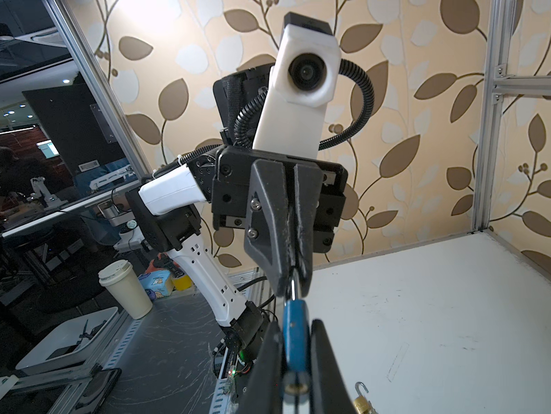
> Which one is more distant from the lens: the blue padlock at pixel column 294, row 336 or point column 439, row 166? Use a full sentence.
As for the blue padlock at pixel column 294, row 336 and point column 439, row 166, the farther away is point column 439, row 166.
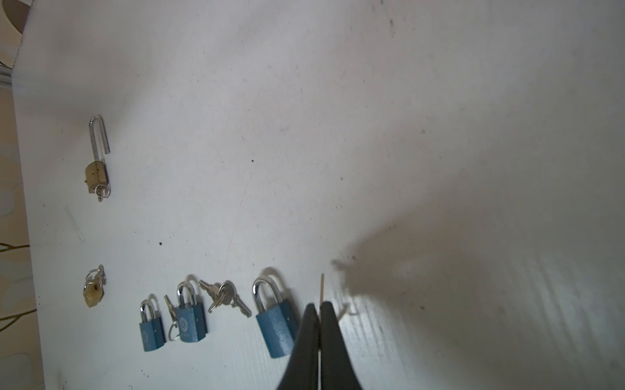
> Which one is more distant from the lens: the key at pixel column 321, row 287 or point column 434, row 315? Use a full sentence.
As for the key at pixel column 321, row 287 and point column 434, row 315, the farther away is the key at pixel column 321, row 287.
